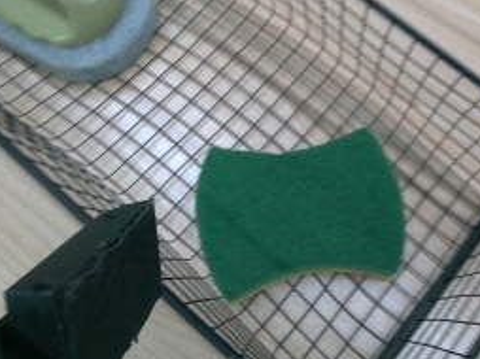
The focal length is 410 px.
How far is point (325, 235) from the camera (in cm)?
19.6
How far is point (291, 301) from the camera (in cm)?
21.3
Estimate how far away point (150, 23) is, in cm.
24.4
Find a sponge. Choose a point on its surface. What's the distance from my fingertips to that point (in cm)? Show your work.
Where the fingertips would meet: at (330, 216), depth ≈ 11.2 cm
Sponge: at (299, 214), depth ≈ 19.8 cm
Forward = object depth - fingertip depth = 19.8 - 11.2 = 8.6 cm
Right of the fingertips ≈ -0.8 cm
Down from the fingertips ≈ 0.4 cm
Straight-line distance = √(forward² + right² + down²) = √(8.6² + (-0.8)² + 0.4²) = 8.6 cm
